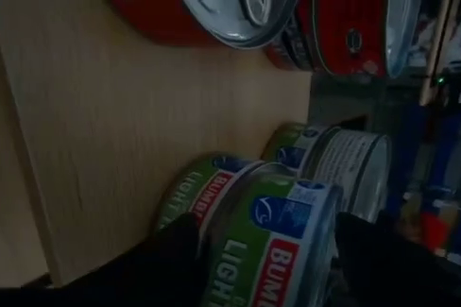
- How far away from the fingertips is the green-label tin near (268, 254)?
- 13 millimetres
